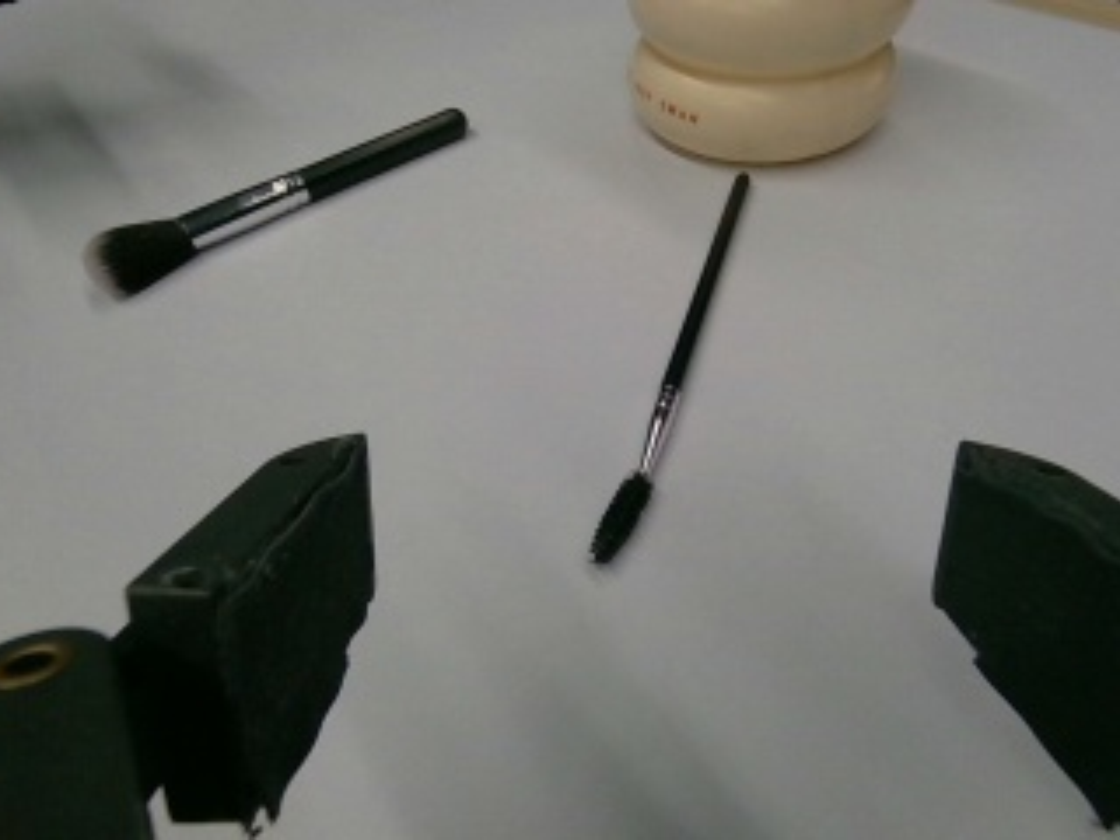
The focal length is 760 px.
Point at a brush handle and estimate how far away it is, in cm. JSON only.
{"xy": [243, 211], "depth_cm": 27.5}
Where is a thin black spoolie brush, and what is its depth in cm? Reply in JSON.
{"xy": [624, 512], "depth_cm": 17.7}
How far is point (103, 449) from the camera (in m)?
0.211
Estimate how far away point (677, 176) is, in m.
0.279
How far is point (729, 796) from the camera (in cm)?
13.8
